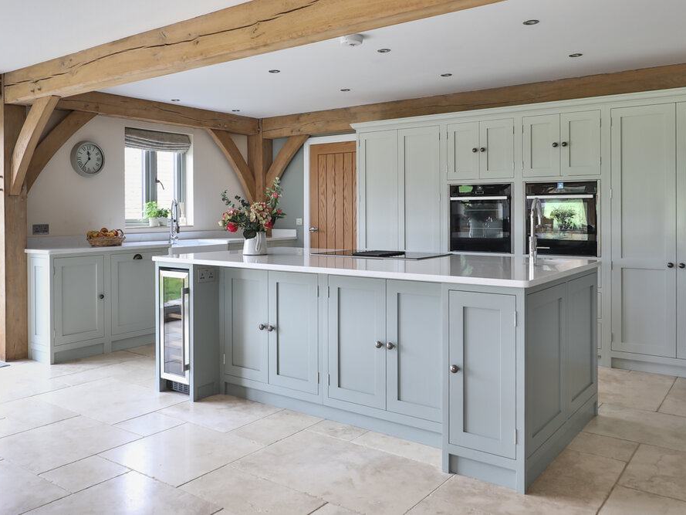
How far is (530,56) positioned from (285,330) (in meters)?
2.75

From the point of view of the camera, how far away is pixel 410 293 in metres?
3.05

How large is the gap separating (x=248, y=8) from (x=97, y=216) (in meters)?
3.33

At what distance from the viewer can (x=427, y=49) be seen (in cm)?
416

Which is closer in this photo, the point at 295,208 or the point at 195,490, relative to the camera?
the point at 195,490

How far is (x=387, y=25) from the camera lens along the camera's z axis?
278cm

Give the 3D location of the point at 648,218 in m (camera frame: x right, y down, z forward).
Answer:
(2.34, -0.30, 4.50)

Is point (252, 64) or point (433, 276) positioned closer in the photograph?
point (433, 276)

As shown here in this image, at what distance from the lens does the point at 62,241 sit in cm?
537

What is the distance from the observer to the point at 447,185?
5349mm

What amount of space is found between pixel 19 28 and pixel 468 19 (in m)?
2.81

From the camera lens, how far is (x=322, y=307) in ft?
11.1

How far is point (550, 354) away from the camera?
2.84 m

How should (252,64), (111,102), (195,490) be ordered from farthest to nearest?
(111,102) → (252,64) → (195,490)

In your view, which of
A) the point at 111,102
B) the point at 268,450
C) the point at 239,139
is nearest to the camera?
the point at 268,450

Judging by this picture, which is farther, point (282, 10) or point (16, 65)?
point (16, 65)

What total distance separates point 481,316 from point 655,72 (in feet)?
10.7

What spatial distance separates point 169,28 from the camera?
362cm

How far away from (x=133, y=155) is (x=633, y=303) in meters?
5.03

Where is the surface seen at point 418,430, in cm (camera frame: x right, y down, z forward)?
(40, 92, 309)

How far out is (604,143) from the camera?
15.1 feet

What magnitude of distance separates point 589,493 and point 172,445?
2032mm

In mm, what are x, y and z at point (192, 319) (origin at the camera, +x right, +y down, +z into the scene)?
(-983, 403, 3750)
